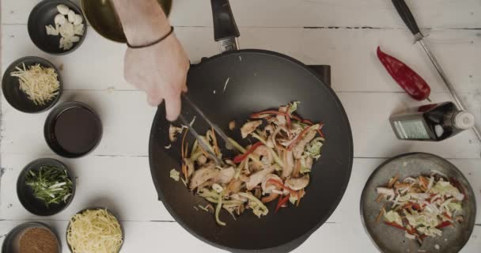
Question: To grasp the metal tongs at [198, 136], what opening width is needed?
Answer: 0.039m

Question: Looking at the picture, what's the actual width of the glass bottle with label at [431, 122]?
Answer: 0.056m

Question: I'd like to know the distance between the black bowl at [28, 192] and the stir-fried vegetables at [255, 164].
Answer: 0.372m

